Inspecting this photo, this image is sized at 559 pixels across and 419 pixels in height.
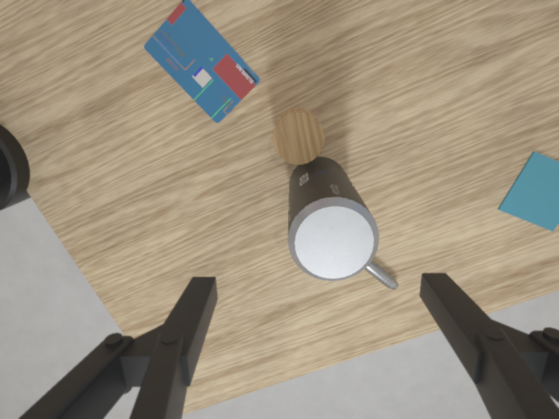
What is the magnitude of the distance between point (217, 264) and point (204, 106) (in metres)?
0.151

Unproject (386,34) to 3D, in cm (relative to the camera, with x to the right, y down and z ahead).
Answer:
(8.6, -14.1, 29.7)

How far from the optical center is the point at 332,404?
4.062ft

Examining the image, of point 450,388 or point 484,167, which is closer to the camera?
point 484,167

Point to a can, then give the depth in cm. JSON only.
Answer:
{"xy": [328, 223], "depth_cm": 20.7}

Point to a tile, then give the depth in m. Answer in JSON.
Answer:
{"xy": [535, 193], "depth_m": 0.332}

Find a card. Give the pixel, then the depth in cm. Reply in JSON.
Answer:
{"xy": [201, 61], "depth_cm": 30.7}

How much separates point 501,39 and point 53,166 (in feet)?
1.316

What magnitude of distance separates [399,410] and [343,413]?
187mm

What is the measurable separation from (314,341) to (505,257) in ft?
0.681

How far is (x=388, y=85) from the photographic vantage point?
309 mm

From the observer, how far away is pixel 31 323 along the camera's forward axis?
117.1 cm

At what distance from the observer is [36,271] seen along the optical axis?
111.1 cm

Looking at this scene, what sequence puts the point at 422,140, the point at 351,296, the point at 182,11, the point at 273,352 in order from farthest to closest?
the point at 273,352 → the point at 351,296 → the point at 422,140 → the point at 182,11

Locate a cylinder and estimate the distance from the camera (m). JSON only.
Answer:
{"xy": [298, 136], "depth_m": 0.276}

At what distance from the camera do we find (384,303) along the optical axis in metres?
0.376

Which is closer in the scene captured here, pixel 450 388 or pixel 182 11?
pixel 182 11

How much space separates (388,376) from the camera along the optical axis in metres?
1.194

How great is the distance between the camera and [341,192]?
0.712ft

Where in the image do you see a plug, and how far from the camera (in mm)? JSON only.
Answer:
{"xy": [382, 275], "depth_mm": 352}

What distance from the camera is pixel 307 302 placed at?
0.378 m

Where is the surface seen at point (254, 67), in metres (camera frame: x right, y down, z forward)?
(-0.021, -0.119, 0.308)
